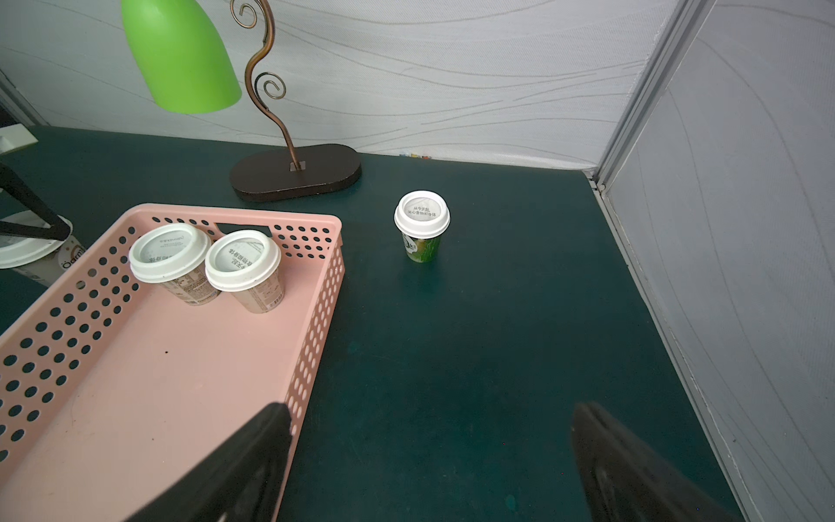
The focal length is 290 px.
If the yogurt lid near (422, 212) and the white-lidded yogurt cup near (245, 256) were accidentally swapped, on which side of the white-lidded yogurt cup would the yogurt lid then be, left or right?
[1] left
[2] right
[1] left
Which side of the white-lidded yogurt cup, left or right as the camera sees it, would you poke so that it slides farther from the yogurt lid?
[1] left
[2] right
[2] right
